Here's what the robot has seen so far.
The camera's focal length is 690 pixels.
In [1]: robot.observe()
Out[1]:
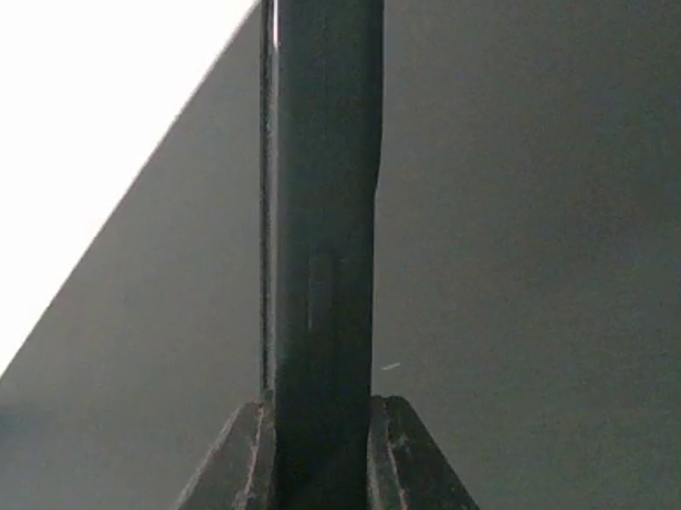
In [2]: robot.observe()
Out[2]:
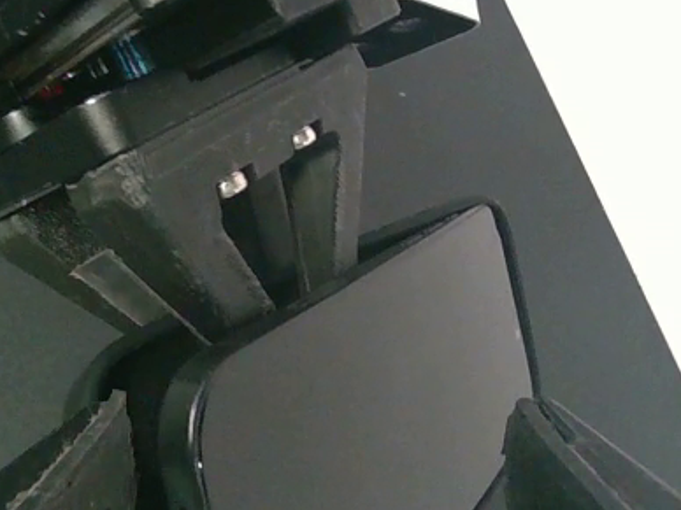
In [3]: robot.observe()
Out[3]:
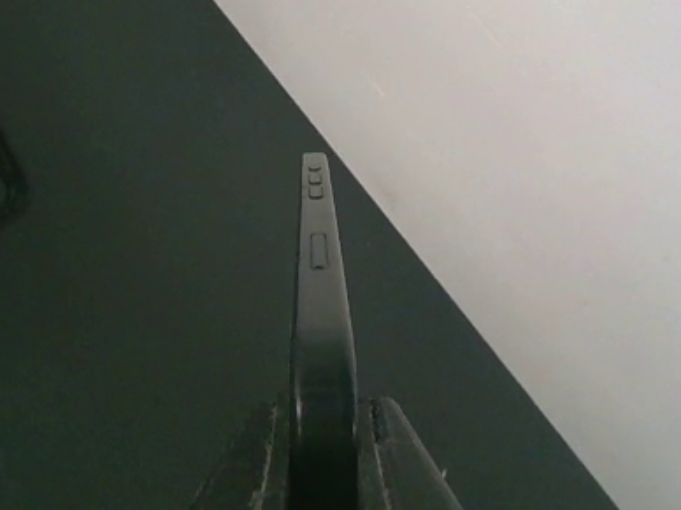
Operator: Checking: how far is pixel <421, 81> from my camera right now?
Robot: ~22 inches
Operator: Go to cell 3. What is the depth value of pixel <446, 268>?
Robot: ~25 inches
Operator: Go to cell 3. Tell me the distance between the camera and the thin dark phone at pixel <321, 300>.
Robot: ~4 inches
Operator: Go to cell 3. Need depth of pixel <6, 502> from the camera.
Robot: ~14 inches
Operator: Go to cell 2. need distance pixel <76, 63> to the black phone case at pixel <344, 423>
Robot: ~3 inches
